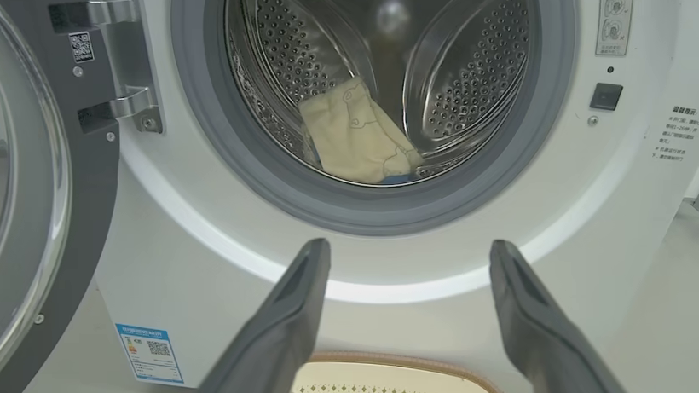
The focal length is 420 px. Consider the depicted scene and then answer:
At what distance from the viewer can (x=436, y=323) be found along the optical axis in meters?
0.45

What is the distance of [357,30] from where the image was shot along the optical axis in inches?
23.59

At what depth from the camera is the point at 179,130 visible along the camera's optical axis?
395 mm

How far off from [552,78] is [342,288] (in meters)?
0.30

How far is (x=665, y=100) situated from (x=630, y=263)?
166 mm

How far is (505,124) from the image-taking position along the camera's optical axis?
0.36 m

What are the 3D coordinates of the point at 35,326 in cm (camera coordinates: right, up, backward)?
(-22.8, -9.5, -32.9)

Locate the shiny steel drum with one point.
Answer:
(460, 48)

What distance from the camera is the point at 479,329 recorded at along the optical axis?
448 mm

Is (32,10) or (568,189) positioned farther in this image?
(568,189)

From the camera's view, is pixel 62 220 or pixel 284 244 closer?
pixel 62 220

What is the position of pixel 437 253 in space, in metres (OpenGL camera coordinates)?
(0.092, -0.060, -0.423)

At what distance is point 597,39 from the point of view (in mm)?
293

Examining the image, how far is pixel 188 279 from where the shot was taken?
469 millimetres

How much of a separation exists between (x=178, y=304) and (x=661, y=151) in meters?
0.51

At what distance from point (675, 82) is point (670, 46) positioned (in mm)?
28

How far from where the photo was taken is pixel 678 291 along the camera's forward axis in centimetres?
79.3

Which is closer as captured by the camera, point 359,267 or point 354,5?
point 359,267
